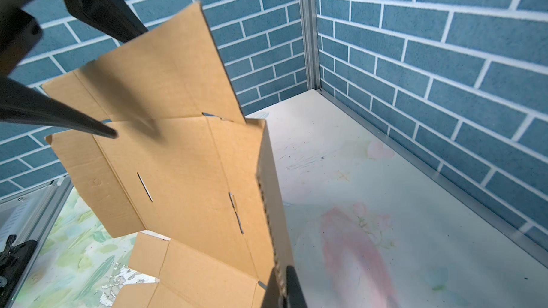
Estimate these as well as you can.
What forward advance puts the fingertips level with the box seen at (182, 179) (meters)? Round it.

Around 0.07 m forward.

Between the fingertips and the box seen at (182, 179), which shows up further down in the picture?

The fingertips are further down in the picture.

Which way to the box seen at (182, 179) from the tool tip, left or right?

Left.

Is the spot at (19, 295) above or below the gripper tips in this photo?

In the photo, the spot at (19, 295) is below the gripper tips.

